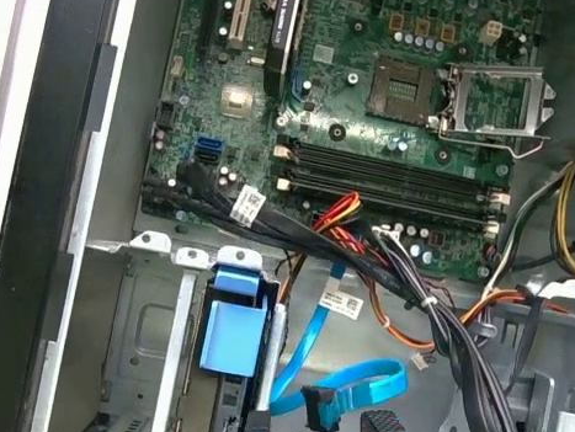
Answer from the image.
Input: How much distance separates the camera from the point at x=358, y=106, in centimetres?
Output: 34 centimetres.
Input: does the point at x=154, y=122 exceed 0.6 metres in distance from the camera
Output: No.
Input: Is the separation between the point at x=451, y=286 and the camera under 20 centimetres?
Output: No.
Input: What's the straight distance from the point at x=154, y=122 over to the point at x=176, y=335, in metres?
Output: 0.18 metres.
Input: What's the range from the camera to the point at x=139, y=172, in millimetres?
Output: 317 millimetres.
